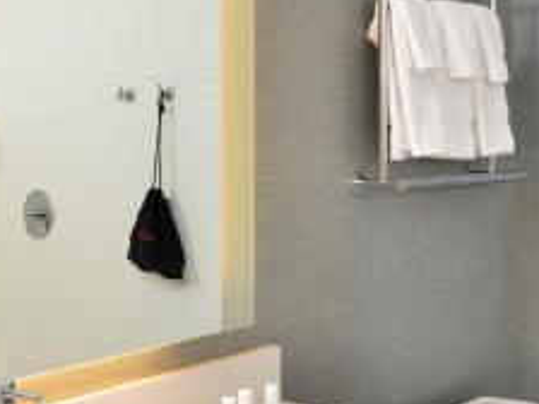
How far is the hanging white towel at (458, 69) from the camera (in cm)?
192.6
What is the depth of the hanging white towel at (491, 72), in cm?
201.0
